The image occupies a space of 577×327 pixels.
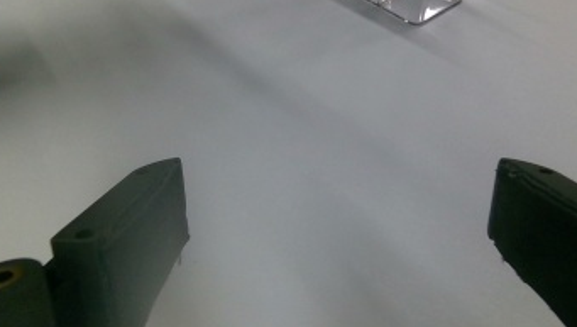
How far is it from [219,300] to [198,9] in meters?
0.261

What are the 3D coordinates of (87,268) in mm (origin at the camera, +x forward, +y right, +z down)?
(63, -33, 17)

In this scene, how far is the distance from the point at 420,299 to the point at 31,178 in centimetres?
23.6

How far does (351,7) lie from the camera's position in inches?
12.02

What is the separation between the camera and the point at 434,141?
8.35 inches

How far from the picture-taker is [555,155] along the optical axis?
0.195 metres

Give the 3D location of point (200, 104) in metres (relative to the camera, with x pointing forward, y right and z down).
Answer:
(0.256, -0.060, -0.041)

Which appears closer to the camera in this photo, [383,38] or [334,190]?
[334,190]

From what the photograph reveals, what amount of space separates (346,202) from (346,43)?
140 millimetres

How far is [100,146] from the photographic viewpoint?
0.245 metres

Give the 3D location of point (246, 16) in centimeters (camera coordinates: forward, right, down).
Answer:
(31.6, -3.6, -12.8)

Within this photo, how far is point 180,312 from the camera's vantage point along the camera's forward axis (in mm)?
173

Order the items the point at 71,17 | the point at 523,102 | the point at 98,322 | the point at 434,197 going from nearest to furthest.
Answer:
1. the point at 98,322
2. the point at 434,197
3. the point at 523,102
4. the point at 71,17

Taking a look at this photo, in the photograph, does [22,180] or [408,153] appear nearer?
[408,153]

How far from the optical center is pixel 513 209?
82mm

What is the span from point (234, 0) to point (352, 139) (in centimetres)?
19.7

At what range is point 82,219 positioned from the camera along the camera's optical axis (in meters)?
0.069

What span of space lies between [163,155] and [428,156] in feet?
0.526

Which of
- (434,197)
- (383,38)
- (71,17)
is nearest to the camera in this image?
(434,197)

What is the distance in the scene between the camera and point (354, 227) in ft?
0.614

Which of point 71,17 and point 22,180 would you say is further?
point 71,17

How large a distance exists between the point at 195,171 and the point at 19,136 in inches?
5.45

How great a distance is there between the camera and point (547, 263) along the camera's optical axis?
7.3cm
